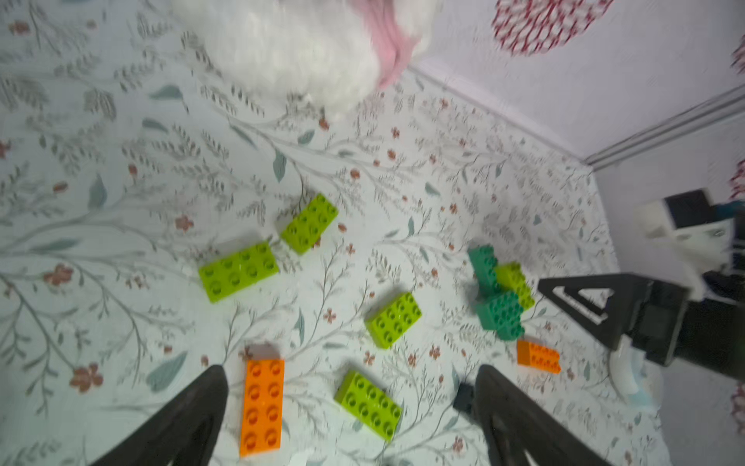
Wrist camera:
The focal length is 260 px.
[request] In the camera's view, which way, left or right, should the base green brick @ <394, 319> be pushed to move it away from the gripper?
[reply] right
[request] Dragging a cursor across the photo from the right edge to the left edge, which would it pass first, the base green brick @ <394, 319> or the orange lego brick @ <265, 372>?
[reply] the base green brick
